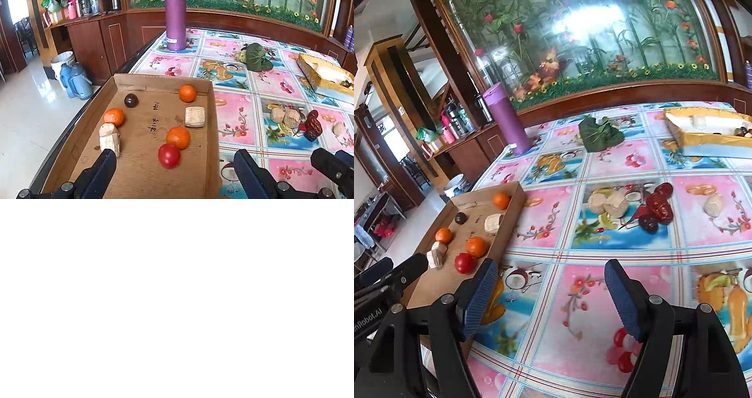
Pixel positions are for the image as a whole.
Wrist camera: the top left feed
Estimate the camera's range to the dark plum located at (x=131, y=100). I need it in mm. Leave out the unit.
303
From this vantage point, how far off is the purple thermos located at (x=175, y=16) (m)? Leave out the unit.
0.441
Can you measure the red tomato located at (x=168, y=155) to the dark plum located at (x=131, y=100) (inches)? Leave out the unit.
5.5
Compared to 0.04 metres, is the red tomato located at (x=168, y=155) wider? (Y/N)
N.
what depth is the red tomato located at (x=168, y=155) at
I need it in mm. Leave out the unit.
207
